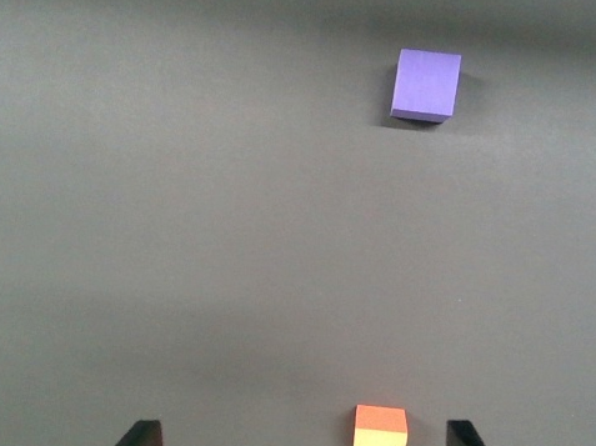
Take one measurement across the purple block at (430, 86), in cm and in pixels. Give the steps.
Real span ≈ 6.1 cm
Opposite edges: (395, 82), (456, 89)
Span in the image = sqrt((456 - 395)^2 + (89 - 82)^2) = 61 px
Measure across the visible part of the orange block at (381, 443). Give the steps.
Real span ≈ 6.0 cm
Opposite edges: (353, 441), (405, 445)
Span in the image = sqrt((405 - 353)^2 + (445 - 441)^2) = 52 px
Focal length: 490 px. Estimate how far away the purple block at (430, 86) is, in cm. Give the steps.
Depth = focal length * real span / span in the image = 490 * 6.1 / 61 = 49.0 cm
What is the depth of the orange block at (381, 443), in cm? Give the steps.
Depth = focal length * real span / span in the image = 490 * 6.0 / 52 = 56.5 cm
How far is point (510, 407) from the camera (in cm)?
59.4
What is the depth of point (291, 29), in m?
0.545
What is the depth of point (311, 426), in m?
0.621
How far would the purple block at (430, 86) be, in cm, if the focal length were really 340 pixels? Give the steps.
Depth = focal length * real span / span in the image = 340 * 6.1 / 61 = 34.0 cm
